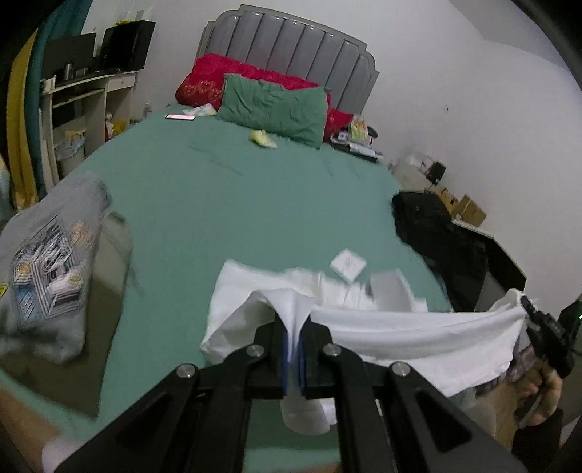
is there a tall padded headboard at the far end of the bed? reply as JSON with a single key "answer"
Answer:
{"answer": "yes"}
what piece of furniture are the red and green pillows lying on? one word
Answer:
bed
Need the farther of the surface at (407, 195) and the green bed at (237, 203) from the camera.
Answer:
surface at (407, 195)
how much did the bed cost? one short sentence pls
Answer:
Can't tell the bed's price from a photo.
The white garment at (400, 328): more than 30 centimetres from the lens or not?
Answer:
No.
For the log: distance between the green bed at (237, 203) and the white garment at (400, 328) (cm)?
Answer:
50.4
